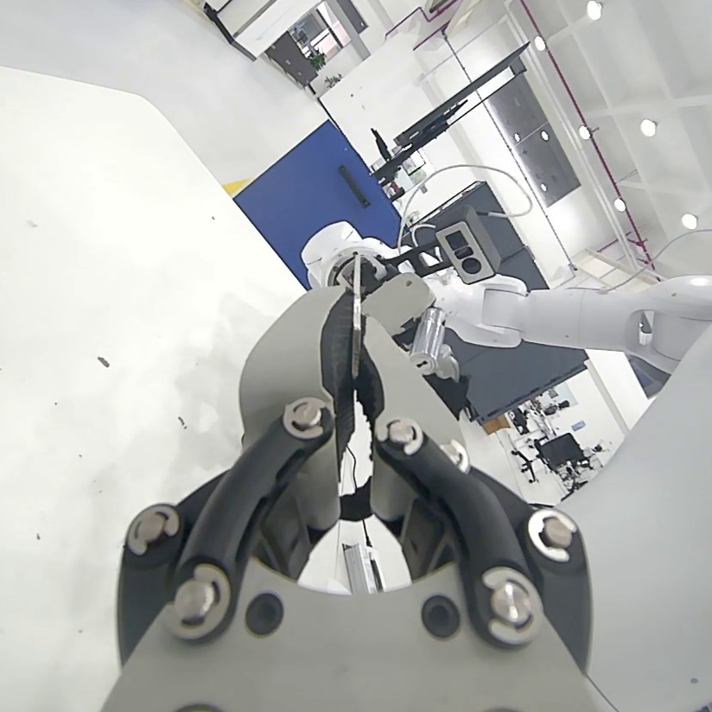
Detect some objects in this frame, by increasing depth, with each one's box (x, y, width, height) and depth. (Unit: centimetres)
1. blue cabinet: [234, 121, 166, 166], 121.0 cm
2. black office chair: [534, 433, 52, 35], 583.1 cm

